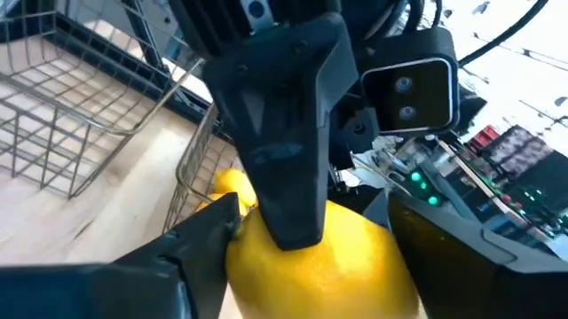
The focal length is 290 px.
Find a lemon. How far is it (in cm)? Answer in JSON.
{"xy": [342, 279], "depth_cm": 7.6}
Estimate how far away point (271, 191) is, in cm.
9.0
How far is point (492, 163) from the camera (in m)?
3.37
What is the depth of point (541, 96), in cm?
331.8
